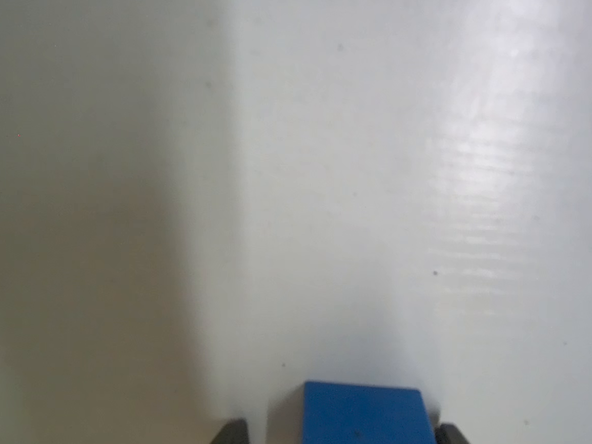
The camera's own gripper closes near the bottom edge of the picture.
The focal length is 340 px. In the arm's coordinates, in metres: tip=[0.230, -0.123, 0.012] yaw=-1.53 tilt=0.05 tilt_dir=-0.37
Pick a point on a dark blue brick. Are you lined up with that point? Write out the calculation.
Dark blue brick: pixel (369, 437)
Where the gripper would land: (340, 440)
Error right in the image ≈ 0.007 m
Error up in the image ≈ 0.017 m
Image right, in the arm's axes = (cos(yaw), sin(yaw)) = (cos(-1.53), sin(-1.53)) = (0.041, -0.999)
Image up, in the arm's axes = (-sin(yaw), cos(yaw)) = (0.999, 0.041)
Move = error right × image right + error up × image up = 0.007 × (0.041, -0.999) + 0.017 × (0.999, 0.041) = (0.017, -0.006) m
New position = tip + move = (0.230, -0.123) + (0.017, -0.006) = (0.247, -0.129) m
Distance to move = √(0.017² + (-0.006)²) = 0.018 m
Lined up (within 0.02 m)? 0.018 < 0.02, so yes
